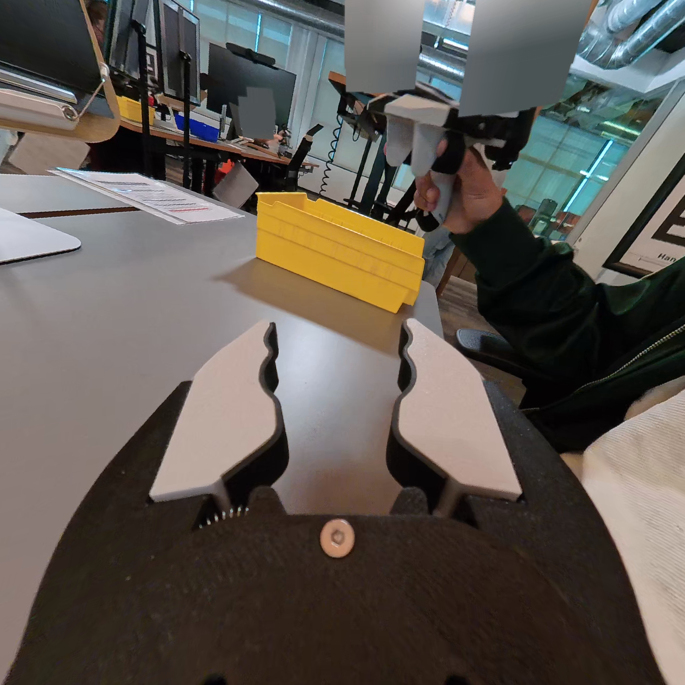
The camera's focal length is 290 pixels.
distance the point at (223, 634) to the point at (612, 558) (cm) = 6.5
point-to-point distance the point at (350, 548)–the point at (143, 58) (cm) = 163.2
the point at (223, 634) depth estimate (cm) = 4.0
